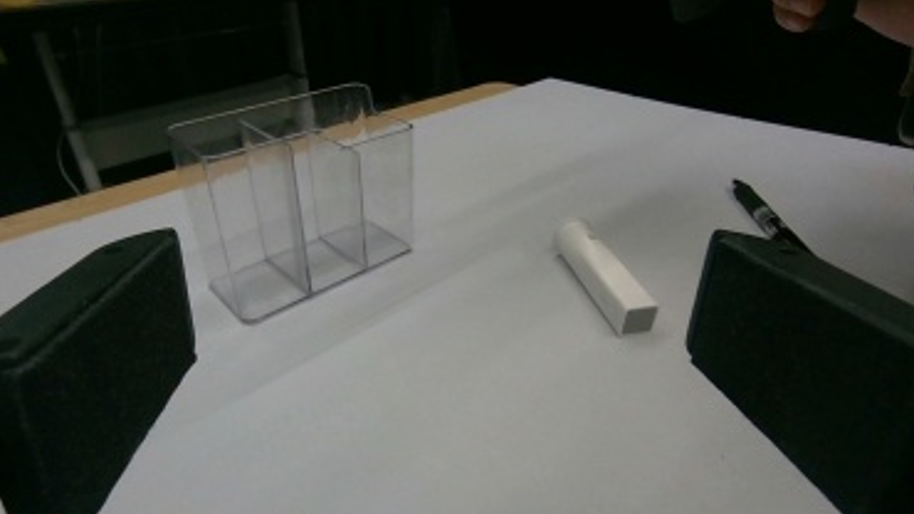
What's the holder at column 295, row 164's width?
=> 0.129 meters.
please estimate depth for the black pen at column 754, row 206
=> 0.389 meters.
